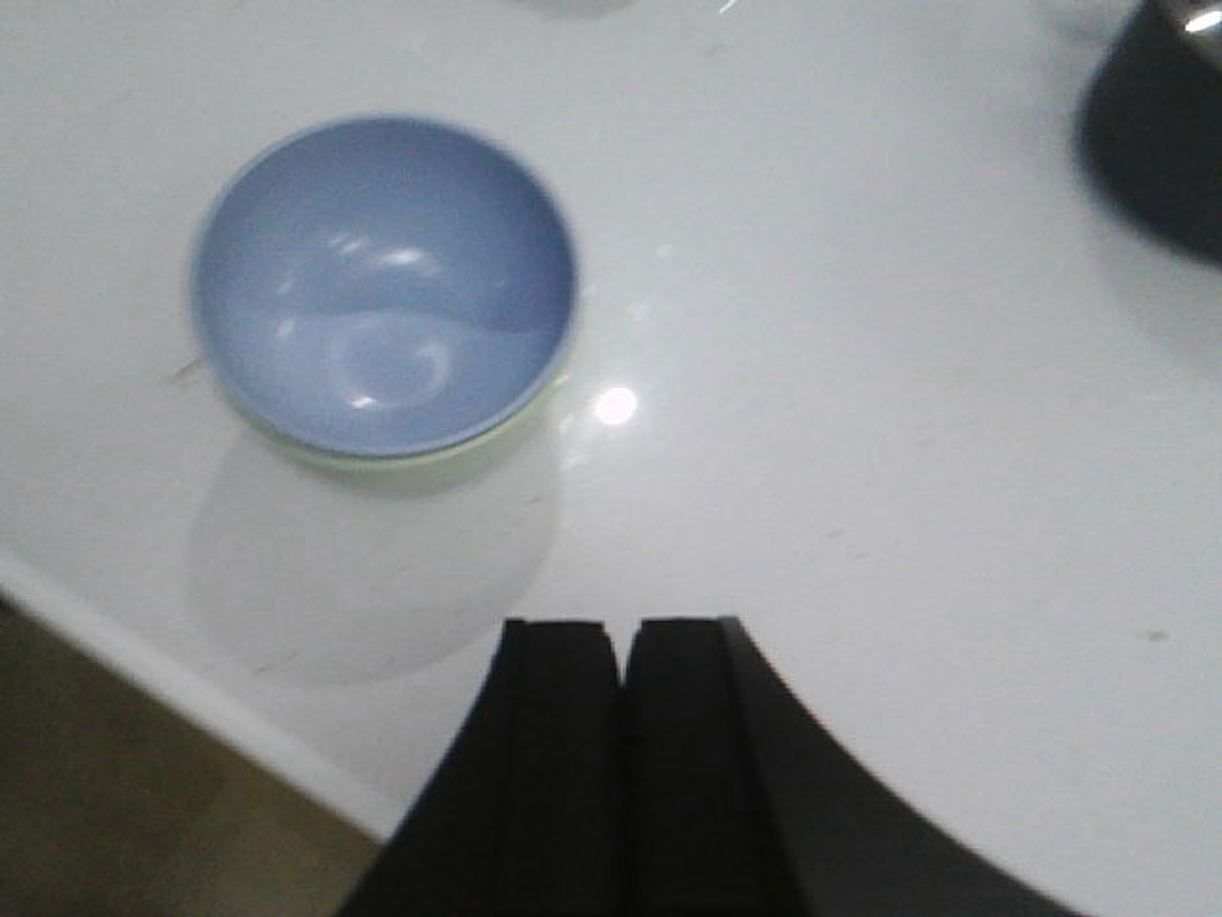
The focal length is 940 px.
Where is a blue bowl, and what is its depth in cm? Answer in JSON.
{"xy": [384, 285], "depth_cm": 39.2}
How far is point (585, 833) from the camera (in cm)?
7.9
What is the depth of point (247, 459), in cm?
37.8
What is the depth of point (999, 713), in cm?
34.3
